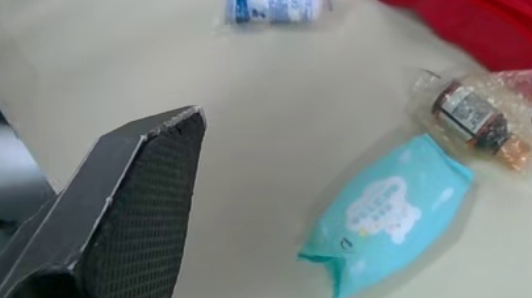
<question>Depth to the blue packet at (388, 215), please. [cm] Number only.</question>
<answer>26.1</answer>
<question>Grasp planning: width of the blue packet at (388, 215)? [cm] Number only.</question>
<answer>5.2</answer>
<question>real length of the blue packet at (388, 215)? [cm] Number only.</question>
<answer>8.9</answer>
